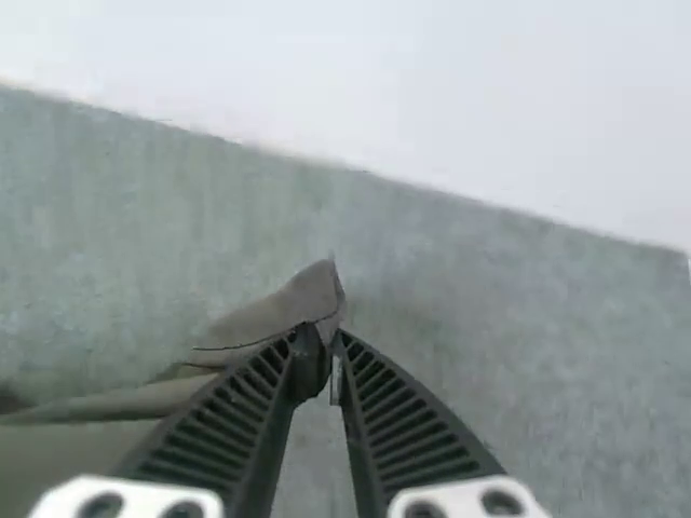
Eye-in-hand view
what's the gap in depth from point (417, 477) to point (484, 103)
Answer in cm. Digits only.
34.1
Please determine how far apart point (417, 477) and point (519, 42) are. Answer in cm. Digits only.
37.5
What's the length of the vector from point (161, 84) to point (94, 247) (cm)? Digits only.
15.6
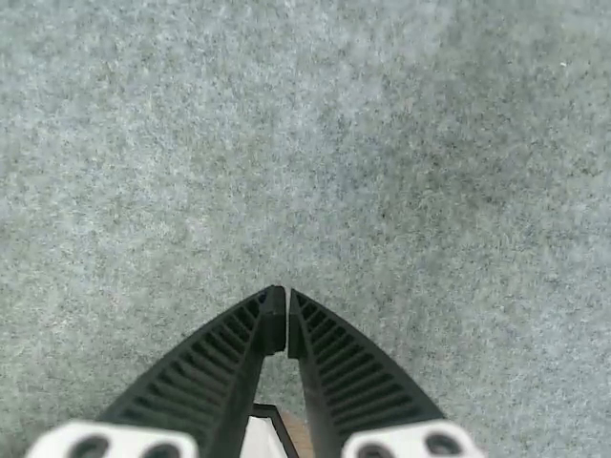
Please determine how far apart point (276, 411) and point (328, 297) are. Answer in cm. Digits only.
6.5
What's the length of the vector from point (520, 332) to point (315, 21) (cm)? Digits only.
19.5
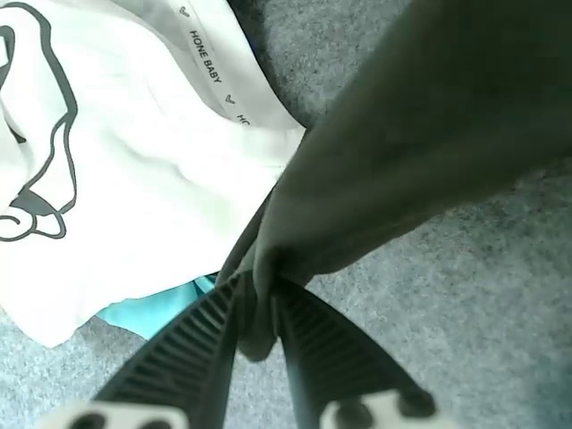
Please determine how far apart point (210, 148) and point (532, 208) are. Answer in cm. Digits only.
14.6
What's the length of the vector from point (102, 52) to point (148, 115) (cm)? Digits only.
3.3
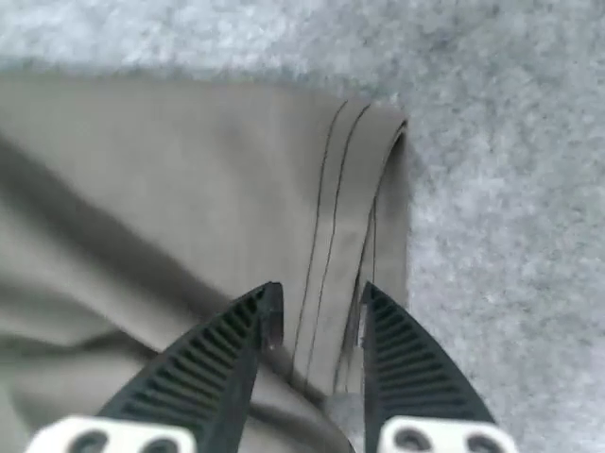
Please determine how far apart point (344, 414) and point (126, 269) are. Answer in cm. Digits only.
11.4
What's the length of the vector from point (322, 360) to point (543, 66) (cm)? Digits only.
13.9
